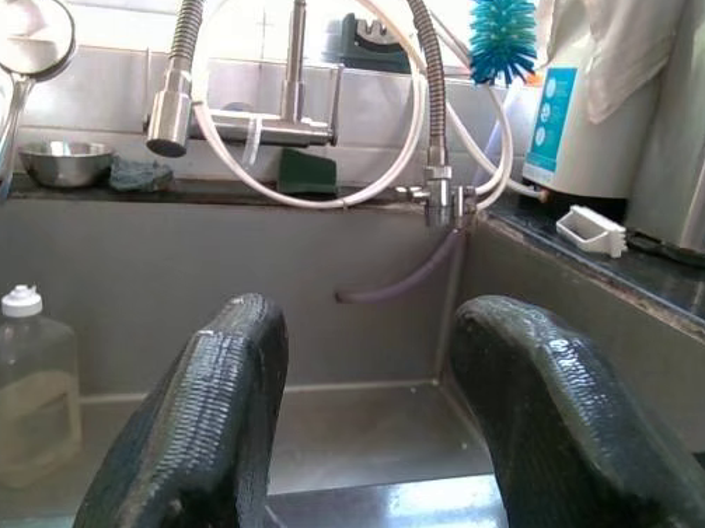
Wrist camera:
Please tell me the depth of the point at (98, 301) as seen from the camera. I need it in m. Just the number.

0.549

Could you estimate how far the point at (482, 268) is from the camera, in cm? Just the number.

58.6

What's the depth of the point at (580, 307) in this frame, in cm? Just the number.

44.9

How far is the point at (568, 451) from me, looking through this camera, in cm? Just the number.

6.2

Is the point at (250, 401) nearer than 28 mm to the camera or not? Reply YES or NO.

NO

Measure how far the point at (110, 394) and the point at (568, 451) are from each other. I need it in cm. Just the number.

59.8

